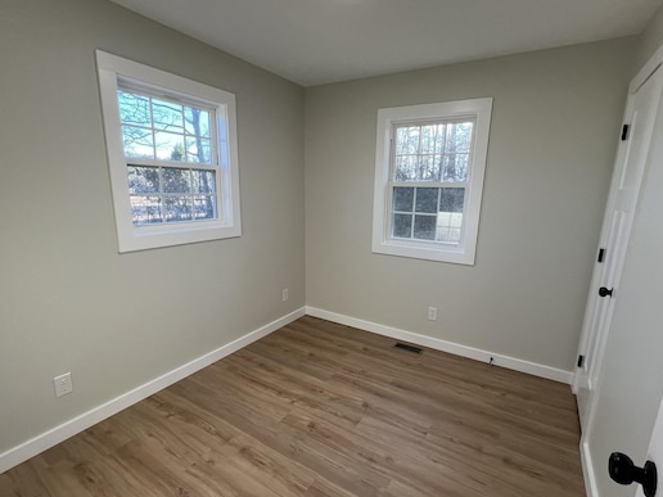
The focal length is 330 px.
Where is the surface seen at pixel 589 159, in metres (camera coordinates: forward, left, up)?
(2.24, -1.78, 0.60)

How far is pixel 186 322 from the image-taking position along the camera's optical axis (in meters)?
2.54

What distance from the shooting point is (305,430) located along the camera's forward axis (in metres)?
1.98

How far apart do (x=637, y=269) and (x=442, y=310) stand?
65.5 inches

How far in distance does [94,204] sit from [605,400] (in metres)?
2.90

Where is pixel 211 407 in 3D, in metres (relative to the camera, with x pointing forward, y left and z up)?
(2.19, 0.80, -1.07)

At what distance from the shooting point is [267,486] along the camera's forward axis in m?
1.61

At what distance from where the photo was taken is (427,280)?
2.99 meters

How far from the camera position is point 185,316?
8.29 ft

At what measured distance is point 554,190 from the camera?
2370mm

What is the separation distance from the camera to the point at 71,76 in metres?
1.80

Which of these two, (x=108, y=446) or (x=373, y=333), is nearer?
(x=108, y=446)

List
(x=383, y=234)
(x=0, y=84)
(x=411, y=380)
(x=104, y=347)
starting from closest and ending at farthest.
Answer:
1. (x=0, y=84)
2. (x=104, y=347)
3. (x=411, y=380)
4. (x=383, y=234)

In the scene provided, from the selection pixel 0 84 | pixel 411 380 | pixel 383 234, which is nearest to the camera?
pixel 0 84

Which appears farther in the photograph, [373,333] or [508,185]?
[373,333]

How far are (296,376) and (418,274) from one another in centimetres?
141

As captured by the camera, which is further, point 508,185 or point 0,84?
point 508,185

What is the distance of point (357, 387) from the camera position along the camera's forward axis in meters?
2.43

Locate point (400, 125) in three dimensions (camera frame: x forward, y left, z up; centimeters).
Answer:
(302, -63, 111)

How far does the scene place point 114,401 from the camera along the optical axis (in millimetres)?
2121

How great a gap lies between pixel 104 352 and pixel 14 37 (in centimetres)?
170

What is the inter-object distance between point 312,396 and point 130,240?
1.60 m

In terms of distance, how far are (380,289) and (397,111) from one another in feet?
5.42
